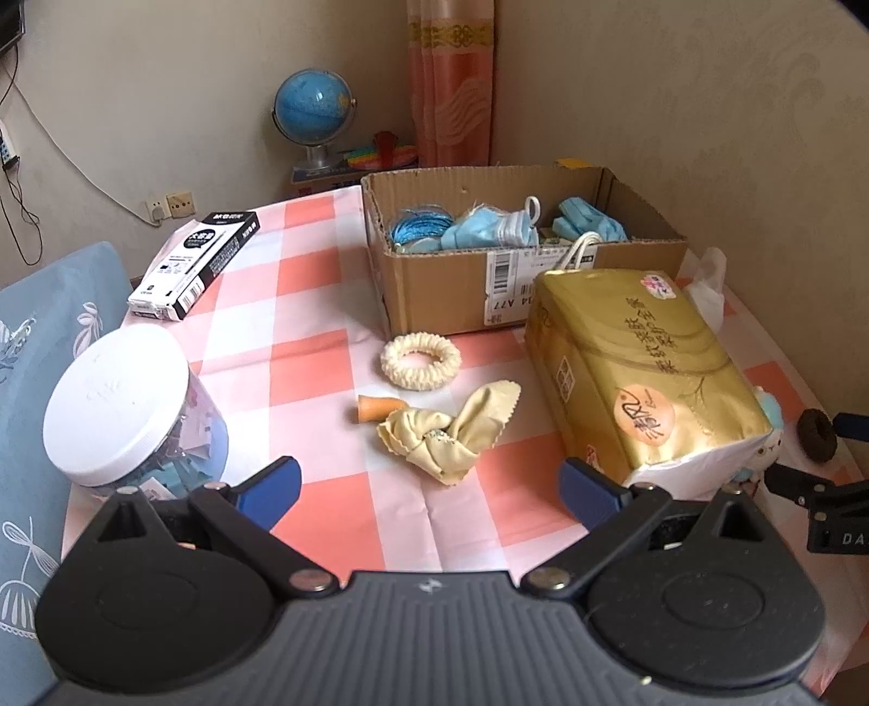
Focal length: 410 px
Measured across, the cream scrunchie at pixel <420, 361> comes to 49 mm.
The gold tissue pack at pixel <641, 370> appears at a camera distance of 172 mm.
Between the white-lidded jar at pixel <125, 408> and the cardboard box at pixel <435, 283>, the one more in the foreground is the white-lidded jar.
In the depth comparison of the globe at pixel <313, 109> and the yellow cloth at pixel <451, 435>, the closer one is the yellow cloth.
